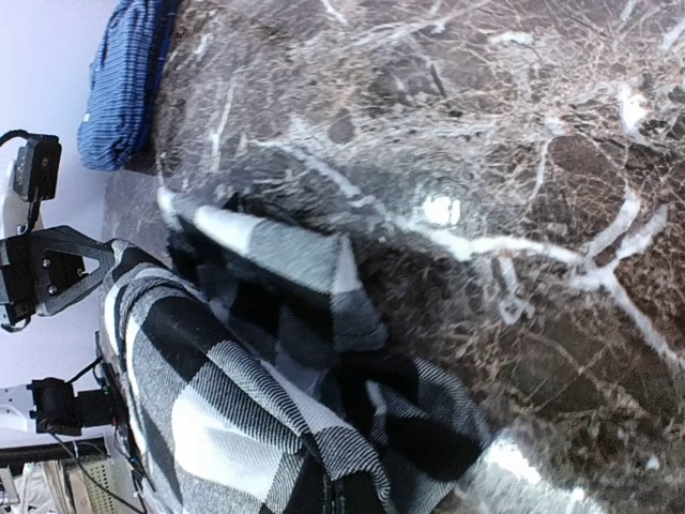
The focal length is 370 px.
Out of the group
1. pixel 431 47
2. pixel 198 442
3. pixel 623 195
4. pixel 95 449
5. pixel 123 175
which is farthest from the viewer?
pixel 95 449

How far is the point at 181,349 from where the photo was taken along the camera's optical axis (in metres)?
0.107

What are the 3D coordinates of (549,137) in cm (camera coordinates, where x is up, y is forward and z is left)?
(3.6, 9.2, -6.5)

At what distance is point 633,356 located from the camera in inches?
2.91

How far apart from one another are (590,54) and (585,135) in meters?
0.027

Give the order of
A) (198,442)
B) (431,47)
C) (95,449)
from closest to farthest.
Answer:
(198,442) → (431,47) → (95,449)

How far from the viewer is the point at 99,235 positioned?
62.6 cm

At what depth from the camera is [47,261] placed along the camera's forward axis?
0.224 metres

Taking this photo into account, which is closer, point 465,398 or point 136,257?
point 465,398

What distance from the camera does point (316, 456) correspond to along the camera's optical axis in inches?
3.02

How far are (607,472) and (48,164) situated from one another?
1.228ft

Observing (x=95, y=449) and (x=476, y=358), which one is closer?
(x=476, y=358)

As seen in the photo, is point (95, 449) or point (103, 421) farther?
point (95, 449)

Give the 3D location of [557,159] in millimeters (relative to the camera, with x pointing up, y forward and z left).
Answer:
(29, 91, -66)

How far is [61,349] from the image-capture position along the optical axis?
0.613m

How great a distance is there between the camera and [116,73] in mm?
357

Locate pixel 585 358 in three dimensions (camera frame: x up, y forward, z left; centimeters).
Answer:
(-2.8, 8.4, -7.1)

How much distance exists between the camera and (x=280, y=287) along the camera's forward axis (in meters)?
0.127

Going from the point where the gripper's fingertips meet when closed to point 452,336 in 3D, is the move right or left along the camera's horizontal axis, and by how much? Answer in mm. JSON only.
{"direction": "right", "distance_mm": 39}

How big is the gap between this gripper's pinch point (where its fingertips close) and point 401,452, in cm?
3.1

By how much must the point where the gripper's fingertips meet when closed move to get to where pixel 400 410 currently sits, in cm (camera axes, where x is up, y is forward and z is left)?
(0.1, 2.0, -2.2)

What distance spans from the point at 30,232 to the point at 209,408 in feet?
0.783

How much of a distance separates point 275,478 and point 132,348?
7.6cm

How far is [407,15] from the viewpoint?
0.420 feet

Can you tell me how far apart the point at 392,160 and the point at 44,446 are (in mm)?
938

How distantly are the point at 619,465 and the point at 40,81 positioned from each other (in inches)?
33.09

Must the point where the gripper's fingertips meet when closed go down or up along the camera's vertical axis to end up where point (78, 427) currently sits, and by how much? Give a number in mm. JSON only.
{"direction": "down", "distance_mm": 209}
